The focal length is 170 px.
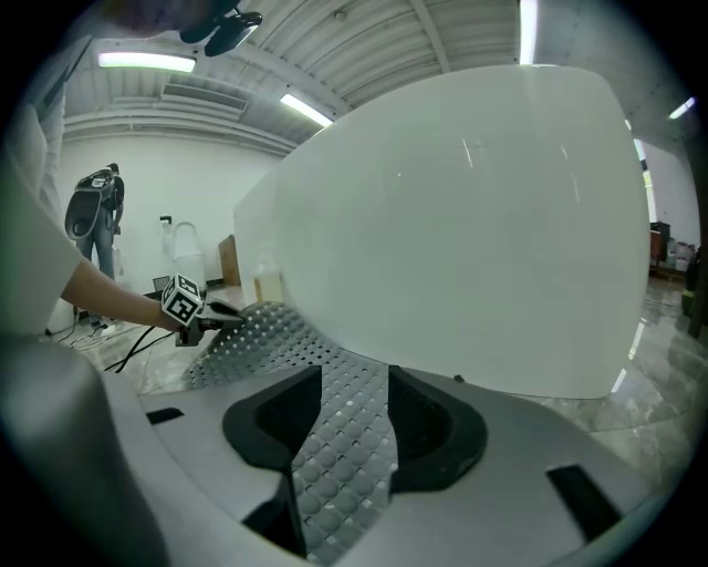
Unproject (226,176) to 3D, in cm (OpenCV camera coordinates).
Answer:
(-218.4, -181.6, 211.7)

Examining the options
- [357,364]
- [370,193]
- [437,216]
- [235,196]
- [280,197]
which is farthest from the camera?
[235,196]

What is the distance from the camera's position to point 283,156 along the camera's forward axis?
9.332 feet

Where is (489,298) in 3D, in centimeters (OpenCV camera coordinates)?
(20.0, 2.1, 21.0)

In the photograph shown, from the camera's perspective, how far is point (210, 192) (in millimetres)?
1972

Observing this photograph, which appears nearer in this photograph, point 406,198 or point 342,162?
point 406,198

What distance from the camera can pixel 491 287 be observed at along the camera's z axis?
0.21 metres

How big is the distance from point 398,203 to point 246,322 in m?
0.46

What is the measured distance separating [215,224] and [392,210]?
3.04 meters

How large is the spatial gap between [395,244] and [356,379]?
0.27 meters

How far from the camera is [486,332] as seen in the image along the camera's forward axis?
0.722 ft

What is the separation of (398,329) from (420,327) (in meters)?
0.05

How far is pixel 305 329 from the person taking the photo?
17.66 inches

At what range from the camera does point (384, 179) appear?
26.9cm

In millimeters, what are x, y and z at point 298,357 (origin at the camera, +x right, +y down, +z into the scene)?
(-134, 171, 362)

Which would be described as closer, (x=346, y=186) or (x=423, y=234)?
(x=423, y=234)

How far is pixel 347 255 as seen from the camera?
1.157ft

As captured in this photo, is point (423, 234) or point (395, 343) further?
point (395, 343)

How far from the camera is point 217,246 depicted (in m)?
2.16

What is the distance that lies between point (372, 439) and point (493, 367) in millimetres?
225

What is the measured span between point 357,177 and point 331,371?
0.40 m

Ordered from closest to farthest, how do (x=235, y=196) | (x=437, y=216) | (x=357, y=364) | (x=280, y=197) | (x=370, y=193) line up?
(x=437, y=216), (x=370, y=193), (x=357, y=364), (x=280, y=197), (x=235, y=196)

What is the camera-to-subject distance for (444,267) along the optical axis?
0.24 meters
